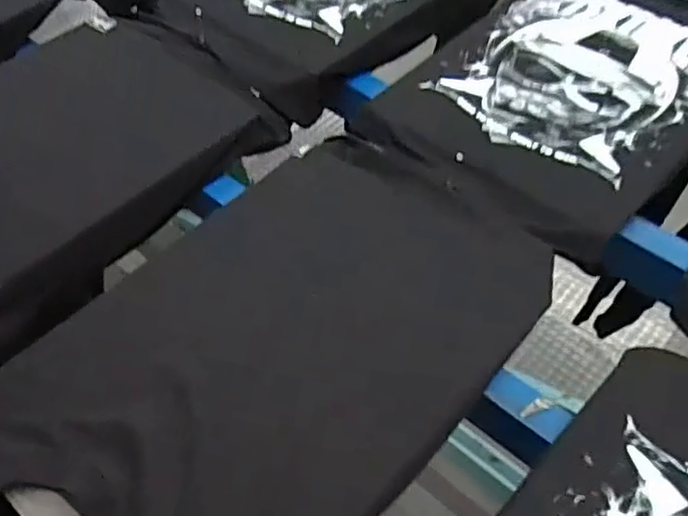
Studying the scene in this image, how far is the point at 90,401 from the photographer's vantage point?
60.0cm

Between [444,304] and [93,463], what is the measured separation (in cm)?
45.0

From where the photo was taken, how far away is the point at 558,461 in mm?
639

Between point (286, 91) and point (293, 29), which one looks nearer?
point (286, 91)

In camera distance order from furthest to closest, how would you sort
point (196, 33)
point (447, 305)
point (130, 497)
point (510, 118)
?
point (196, 33) → point (510, 118) → point (447, 305) → point (130, 497)

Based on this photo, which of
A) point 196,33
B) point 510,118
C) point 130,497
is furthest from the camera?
point 196,33

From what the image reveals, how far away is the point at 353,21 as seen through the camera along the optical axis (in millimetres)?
1131

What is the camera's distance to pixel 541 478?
2.064ft

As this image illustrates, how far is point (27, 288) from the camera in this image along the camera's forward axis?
746 mm

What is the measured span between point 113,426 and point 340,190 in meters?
0.45

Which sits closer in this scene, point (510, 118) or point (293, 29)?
point (510, 118)

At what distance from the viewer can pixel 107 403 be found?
0.60 metres

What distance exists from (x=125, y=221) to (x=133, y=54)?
35.4 centimetres

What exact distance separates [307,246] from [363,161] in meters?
0.19

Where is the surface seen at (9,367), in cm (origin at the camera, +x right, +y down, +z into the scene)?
(-38.0, 12.3, 62.5)

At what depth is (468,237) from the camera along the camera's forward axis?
2.708ft

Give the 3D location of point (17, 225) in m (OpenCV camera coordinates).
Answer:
(-0.470, -0.046, 0.816)

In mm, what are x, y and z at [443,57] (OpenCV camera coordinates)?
(154, -324, 1083)

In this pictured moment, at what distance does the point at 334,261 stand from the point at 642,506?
425mm

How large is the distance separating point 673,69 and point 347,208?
0.62 meters

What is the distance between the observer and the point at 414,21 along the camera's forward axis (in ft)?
4.02

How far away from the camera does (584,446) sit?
65.0cm

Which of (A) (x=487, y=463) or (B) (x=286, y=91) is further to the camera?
(A) (x=487, y=463)
